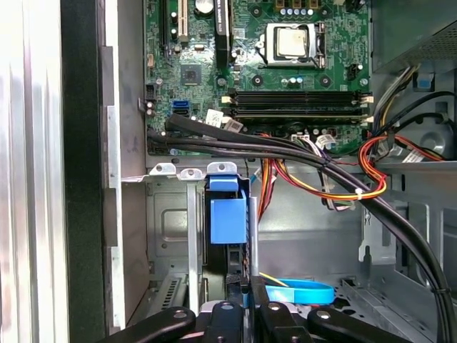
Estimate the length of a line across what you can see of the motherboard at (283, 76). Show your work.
Actual span: about 24.6 cm
Edges: (145, 76), (368, 76)
Apparent span = 368 - 145 = 223 px
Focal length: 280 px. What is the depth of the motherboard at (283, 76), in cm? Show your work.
Distance from the camera = focal length * actual span / apparent span = 280 * 24.6 / 223 = 30.9 cm
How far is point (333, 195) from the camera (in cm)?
23.2
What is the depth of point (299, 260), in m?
0.329
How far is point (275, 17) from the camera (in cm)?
30.7
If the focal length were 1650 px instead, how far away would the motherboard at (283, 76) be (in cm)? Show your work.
Distance from the camera = focal length * actual span / apparent span = 1650 * 24.6 / 223 = 182.0 cm
